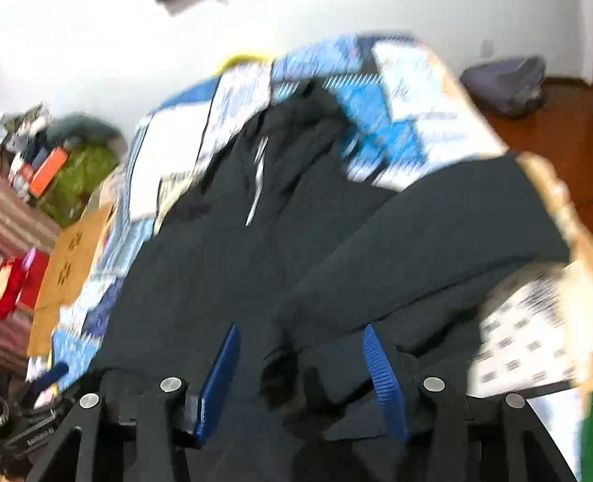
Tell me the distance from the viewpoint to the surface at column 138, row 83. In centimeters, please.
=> 121.4 cm
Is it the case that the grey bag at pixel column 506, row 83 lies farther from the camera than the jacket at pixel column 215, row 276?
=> Yes
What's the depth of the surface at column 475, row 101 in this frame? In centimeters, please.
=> 108.6 cm
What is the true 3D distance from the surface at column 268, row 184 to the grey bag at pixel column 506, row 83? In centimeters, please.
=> 125.3 cm
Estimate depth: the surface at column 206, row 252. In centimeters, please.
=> 33.3 cm
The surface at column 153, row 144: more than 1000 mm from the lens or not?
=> No
